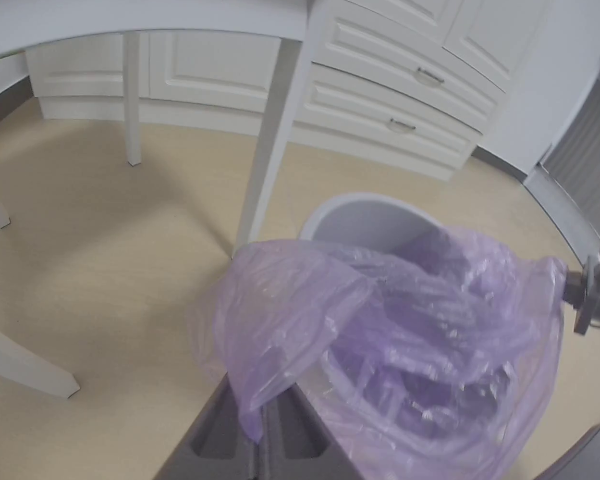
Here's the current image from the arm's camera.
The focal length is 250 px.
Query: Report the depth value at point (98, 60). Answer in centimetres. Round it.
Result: 43cm
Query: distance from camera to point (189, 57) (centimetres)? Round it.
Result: 51cm
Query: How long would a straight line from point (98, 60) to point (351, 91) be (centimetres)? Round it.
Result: 73cm
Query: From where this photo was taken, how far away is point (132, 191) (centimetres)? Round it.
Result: 45cm
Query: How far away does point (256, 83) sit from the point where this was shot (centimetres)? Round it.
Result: 61cm
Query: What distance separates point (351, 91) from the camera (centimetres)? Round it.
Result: 67cm
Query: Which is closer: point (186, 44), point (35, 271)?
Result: point (35, 271)
